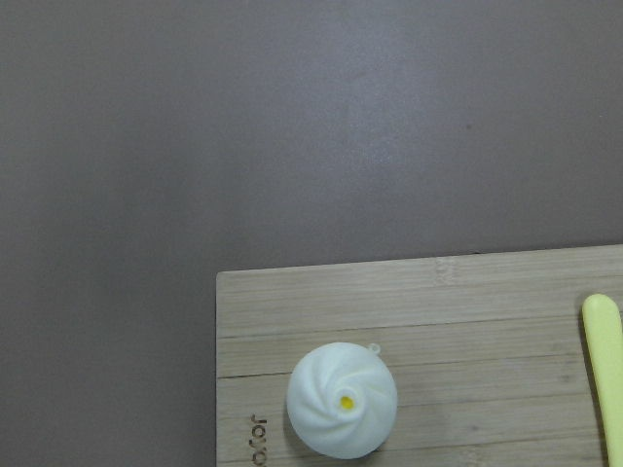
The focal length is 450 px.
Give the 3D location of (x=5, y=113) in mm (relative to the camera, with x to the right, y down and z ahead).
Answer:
(-230, -89, 335)

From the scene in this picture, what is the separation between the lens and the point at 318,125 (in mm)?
333

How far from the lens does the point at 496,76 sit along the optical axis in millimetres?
345

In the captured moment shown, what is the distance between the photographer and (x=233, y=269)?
30.1 cm

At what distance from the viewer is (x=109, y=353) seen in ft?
0.937

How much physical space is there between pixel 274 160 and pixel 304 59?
0.288 ft

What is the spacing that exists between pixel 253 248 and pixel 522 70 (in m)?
0.247

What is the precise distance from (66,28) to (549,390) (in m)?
0.431

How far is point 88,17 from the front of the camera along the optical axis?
1.182 ft

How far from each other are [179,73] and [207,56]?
0.026m

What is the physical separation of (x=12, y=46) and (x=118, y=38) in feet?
0.274

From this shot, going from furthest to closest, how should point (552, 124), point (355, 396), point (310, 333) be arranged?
1. point (552, 124)
2. point (310, 333)
3. point (355, 396)

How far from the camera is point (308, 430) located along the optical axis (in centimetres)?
23.0

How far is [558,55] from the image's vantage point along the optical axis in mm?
351

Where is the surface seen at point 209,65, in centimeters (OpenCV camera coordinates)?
(-7.9, -12.8, 34.7)

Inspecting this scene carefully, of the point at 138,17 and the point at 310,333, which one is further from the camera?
the point at 138,17

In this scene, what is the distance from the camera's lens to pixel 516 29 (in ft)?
1.174

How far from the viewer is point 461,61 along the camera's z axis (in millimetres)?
349

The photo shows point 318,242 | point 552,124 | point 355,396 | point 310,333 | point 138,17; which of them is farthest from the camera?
point 138,17

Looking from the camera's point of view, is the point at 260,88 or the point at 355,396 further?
the point at 260,88

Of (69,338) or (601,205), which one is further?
(601,205)

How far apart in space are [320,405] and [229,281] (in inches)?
3.82

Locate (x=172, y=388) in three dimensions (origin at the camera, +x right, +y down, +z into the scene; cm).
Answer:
(-8.7, 9.7, 27.9)
